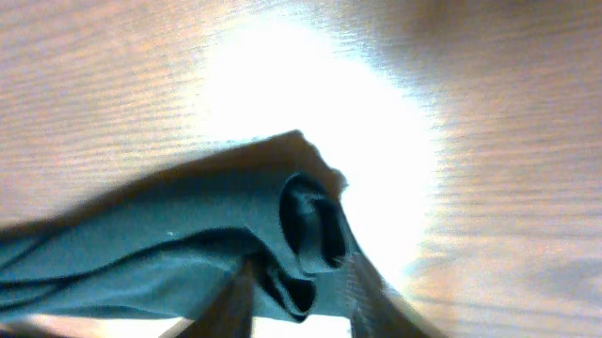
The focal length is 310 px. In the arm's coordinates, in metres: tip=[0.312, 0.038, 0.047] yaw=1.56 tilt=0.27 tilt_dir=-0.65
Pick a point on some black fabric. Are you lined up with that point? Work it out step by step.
Black fabric: at (141, 264)
Where the gripper would land: (320, 165)
Offset right in the image ≈ -0.109 m
Offset up in the image ≈ -0.081 m
Image right, in the arm's axes = (cos(yaw), sin(yaw)) = (cos(1.56), sin(1.56)) = (0.011, 1.000)
Image up, in the arm's axes = (-sin(yaw), cos(yaw)) = (-1.000, 0.011)
Move = offset right · image right + offset up · image up = -0.109 · (0.011, 1.000) + (-0.081) · (-1.000, 0.011) = (0.080, -0.110) m
New position = tip + move = (0.312, 0.038) + (0.080, -0.110) = (0.392, -0.072) m
Length of the move = √(0.080² + (-0.110)²) = 0.136 m
Lined up (within 0.02 m)? 0.136 ≥ 0.02, so no
